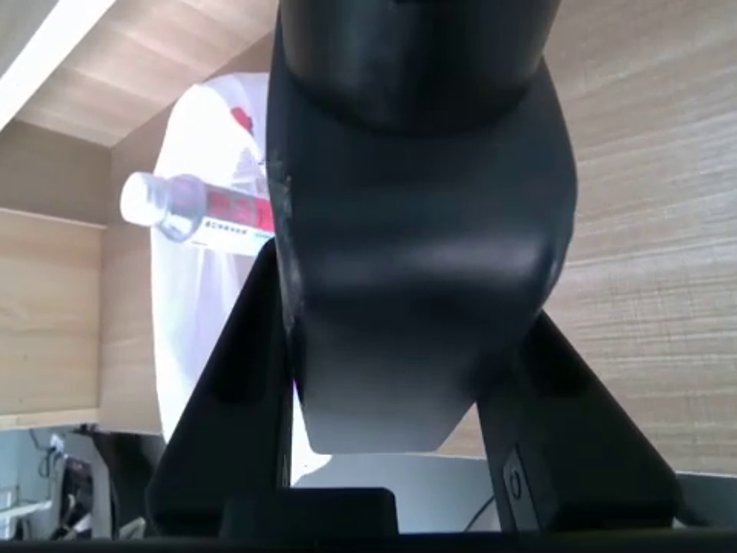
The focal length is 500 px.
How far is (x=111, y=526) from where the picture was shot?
160.8cm

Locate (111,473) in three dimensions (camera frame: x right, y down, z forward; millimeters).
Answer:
(-881, 678, 1660)

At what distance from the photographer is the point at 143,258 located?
0.745m

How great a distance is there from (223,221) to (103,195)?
1.739 feet

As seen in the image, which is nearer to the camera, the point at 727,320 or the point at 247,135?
the point at 727,320

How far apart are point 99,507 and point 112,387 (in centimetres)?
122.6

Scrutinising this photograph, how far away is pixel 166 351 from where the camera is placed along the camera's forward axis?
1.500 ft

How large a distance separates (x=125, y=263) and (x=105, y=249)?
0.074m

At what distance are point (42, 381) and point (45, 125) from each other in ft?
1.296

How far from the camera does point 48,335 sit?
2.404ft

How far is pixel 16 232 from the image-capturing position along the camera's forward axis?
28.11 inches

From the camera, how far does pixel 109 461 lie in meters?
1.674

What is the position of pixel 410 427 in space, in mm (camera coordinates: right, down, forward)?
(9, 33, 112)

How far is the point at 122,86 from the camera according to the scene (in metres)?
0.667

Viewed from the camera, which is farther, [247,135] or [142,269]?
[142,269]

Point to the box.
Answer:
[416, 229]

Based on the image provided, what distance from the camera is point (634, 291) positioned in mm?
336

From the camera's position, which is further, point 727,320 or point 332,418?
point 727,320
